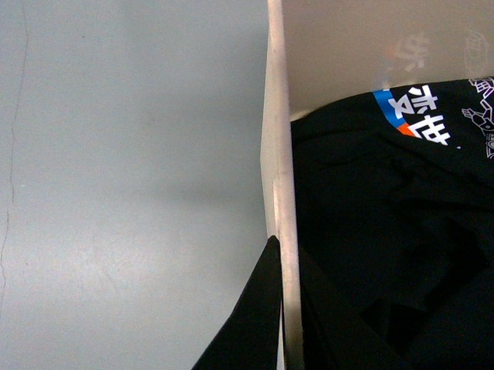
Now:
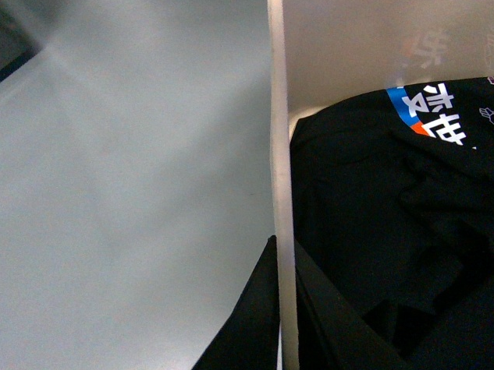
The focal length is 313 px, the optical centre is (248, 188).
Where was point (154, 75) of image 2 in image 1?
[131, 21]
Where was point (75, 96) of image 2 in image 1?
[37, 48]
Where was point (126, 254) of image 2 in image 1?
[108, 232]
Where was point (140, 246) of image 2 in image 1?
[123, 222]
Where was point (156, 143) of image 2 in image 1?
[137, 102]
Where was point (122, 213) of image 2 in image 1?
[101, 184]
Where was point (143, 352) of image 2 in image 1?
[131, 341]
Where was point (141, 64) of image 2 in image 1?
[115, 6]
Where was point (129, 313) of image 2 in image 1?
[113, 298]
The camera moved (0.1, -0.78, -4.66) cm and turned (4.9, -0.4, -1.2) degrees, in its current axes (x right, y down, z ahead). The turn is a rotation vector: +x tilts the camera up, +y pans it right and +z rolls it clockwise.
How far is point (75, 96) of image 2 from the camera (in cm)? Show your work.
Same point in image 1: (37, 48)
Lens distortion: small
With the camera's turn undone = (37, 48) rotated by (-4.9, 0.4, 1.2) degrees = (50, 75)
Parallax in x = 50 - 75 = -25 px
Pixels from centre = 50 - 248 = -198 px
Depth = (focal length * move right - pixels from centre * move ahead) / parallax = (313 * 0.1 - (-198) * (-4.66)) / (-25) = (31.3 - 922.68) / (-25) = -891.38 / (-25) = 35.7 cm
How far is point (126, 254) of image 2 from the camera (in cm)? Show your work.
Same point in image 1: (108, 232)
Lens distortion: small
With the camera's turn undone = (108, 232) rotated by (-4.9, 0.4, 1.2) degrees = (107, 257)
Parallax in x = 107 - 126 = -19 px
Pixels from centre = 107 - 248 = -141 px
Depth = (focal length * move right - pixels from centre * move ahead) / parallax = (313 * 0.1 - (-141) * (-4.66)) / (-19) = (31.3 - 657.06) / (-19) = -625.76 / (-19) = 32.9 cm
